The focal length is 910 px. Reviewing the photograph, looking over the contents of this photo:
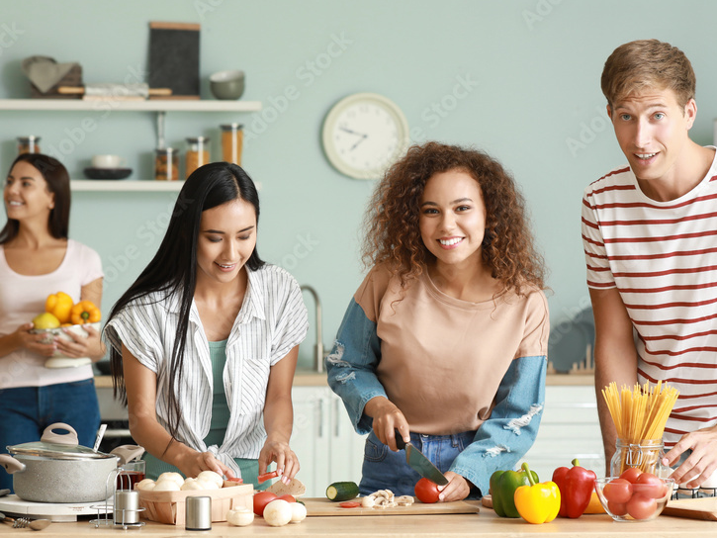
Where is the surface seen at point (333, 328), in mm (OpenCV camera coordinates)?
(-114, 276, 4178)

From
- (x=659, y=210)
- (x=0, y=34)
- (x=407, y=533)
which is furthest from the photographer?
(x=0, y=34)

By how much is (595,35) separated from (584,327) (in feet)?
4.42

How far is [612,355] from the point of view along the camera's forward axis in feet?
6.07

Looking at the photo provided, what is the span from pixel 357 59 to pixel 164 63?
87 cm

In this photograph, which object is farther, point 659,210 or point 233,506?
point 659,210

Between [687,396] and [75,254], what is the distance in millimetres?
1915

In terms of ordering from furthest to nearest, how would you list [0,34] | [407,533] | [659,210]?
[0,34] > [659,210] > [407,533]

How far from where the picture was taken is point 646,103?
65.1 inches

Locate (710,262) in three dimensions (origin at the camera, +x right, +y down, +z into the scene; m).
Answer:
(0.67, -0.01, 1.74)

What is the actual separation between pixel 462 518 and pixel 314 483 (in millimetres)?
2129

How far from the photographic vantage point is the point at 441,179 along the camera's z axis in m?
1.81

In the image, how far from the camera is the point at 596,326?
1.89 meters

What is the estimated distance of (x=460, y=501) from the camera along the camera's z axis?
1653 mm

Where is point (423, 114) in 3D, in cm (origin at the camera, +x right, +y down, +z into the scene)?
(30, -71, 419)

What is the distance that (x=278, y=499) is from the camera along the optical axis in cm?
149

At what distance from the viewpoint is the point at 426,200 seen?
71.1 inches

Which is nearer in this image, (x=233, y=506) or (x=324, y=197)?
(x=233, y=506)

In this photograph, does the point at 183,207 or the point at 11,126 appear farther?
the point at 11,126

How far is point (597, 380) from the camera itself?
1865 mm

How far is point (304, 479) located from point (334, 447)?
17 centimetres

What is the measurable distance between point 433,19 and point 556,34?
57 cm

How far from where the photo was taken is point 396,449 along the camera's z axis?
1695mm
